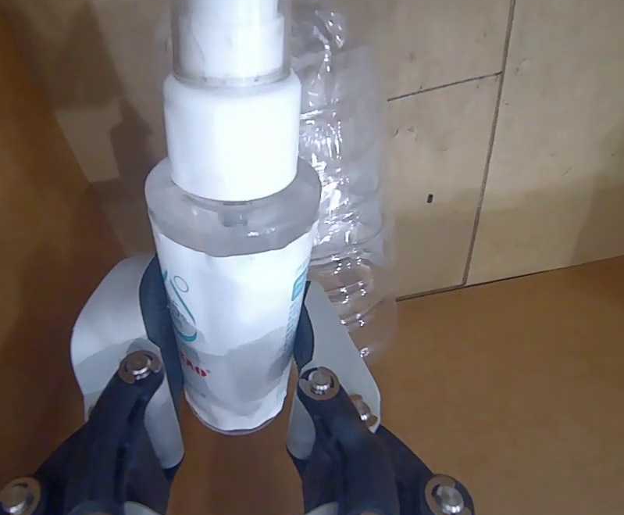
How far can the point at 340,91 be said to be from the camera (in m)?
0.161

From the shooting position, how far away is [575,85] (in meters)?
0.179

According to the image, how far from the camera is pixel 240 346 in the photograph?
0.101 metres

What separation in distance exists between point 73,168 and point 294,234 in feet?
0.383

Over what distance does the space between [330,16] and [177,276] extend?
114 millimetres

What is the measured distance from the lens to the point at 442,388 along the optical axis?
0.183m

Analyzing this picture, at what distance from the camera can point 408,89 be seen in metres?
0.167

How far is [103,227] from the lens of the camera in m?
0.160

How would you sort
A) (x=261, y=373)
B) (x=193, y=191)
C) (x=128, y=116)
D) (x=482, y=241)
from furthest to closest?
(x=482, y=241)
(x=128, y=116)
(x=261, y=373)
(x=193, y=191)

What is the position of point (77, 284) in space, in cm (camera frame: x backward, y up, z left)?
(-12.9, -1.0, 9.0)

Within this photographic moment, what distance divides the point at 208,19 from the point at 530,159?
17.7cm

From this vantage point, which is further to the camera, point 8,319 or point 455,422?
point 455,422

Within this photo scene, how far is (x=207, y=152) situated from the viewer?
0.244ft

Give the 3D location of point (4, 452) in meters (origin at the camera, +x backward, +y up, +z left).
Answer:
(-0.078, -0.050, 0.079)

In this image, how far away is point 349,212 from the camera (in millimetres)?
190

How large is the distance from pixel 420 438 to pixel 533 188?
133mm

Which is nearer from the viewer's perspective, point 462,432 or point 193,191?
point 193,191

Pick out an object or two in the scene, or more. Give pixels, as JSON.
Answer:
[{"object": "clear plastic bottle", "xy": [346, 203]}]
